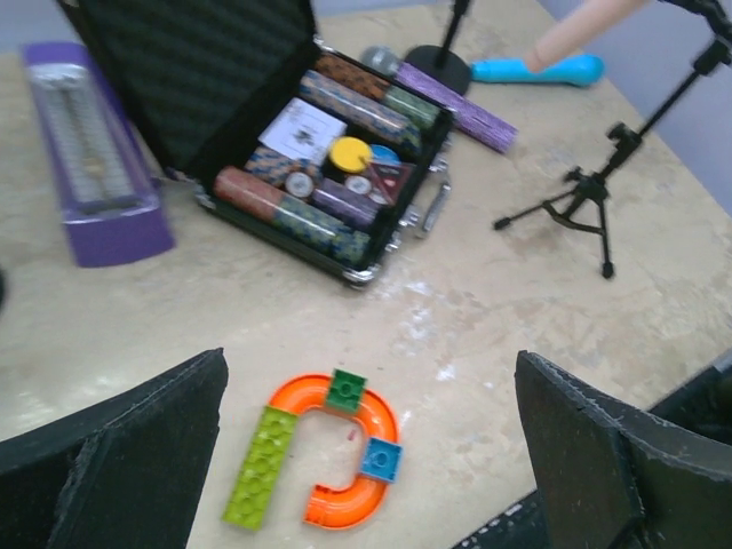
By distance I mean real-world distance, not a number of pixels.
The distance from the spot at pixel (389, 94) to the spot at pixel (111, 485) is 61.3cm.
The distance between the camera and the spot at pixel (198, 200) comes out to 52.1cm.
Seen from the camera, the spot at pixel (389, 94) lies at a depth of 63.4cm.
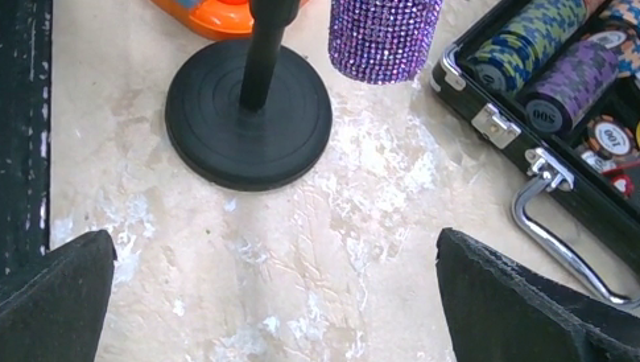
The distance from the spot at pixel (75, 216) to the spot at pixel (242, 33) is 16.6cm.
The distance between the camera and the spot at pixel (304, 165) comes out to 36.4cm.
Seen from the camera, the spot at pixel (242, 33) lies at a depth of 39.5cm.
